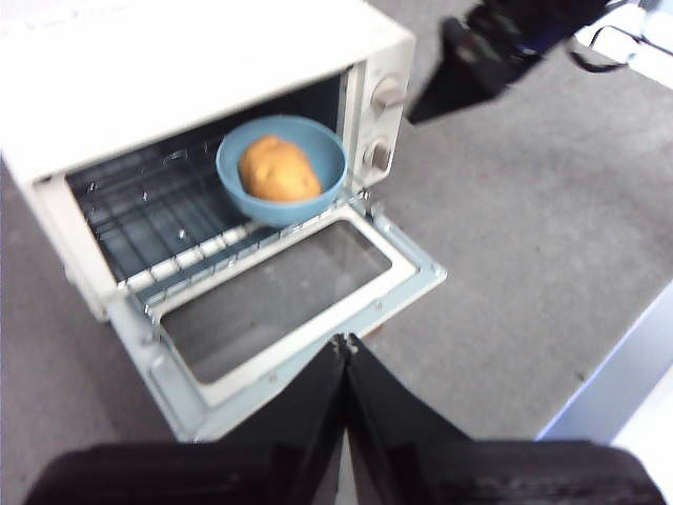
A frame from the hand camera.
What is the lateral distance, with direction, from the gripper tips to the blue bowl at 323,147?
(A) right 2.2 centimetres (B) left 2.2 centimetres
B
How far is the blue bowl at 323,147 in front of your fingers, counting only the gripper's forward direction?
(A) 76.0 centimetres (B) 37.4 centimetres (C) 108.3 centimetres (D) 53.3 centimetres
B
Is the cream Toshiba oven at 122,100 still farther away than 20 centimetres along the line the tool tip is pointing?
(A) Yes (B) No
A
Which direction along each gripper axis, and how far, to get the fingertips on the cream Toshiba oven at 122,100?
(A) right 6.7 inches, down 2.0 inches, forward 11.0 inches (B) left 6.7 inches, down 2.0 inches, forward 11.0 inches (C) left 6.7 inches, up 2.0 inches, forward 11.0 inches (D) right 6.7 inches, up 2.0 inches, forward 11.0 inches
C
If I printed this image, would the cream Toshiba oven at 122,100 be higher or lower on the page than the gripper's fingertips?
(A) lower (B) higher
B
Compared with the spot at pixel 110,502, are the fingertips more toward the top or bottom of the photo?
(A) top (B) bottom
A
